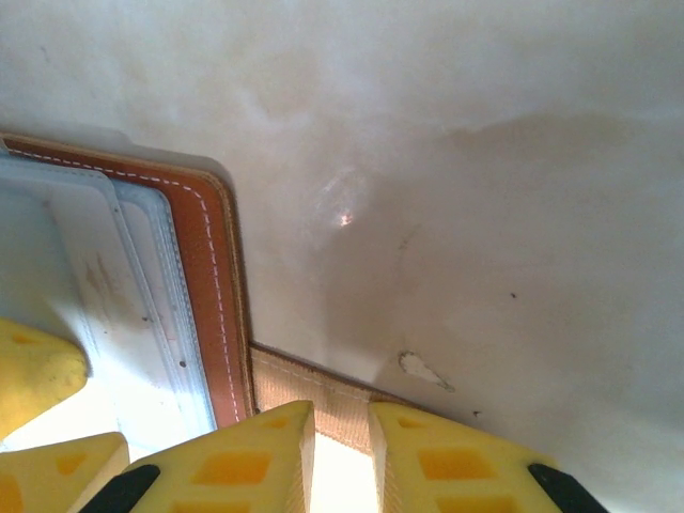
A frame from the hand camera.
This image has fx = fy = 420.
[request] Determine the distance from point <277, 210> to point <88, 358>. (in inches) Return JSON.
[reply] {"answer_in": 3.0}
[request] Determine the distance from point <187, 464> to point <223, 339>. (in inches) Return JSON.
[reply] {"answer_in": 1.2}
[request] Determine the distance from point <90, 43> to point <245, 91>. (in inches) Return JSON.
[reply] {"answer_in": 1.3}
